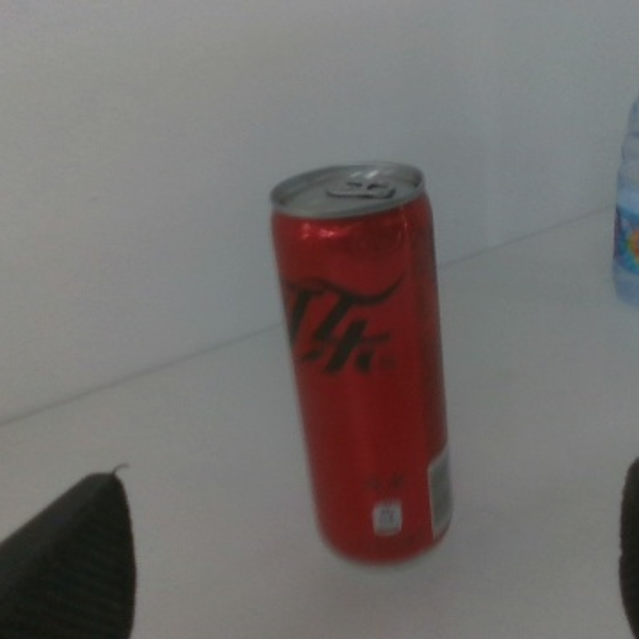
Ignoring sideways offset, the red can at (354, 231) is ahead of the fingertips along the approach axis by 13.0cm.
